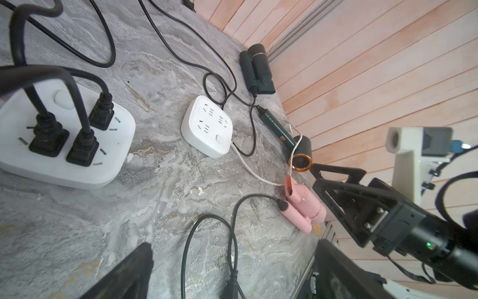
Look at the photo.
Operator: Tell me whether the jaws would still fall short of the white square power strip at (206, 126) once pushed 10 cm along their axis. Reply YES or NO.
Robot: YES
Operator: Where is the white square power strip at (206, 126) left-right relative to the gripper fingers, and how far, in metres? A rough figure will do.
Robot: 0.05 left
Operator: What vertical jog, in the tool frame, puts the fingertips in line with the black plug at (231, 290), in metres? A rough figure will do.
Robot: 0.19 down
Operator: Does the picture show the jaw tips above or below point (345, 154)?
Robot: below
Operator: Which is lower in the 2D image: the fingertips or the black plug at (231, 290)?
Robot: the black plug at (231, 290)
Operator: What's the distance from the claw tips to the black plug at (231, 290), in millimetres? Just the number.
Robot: 205
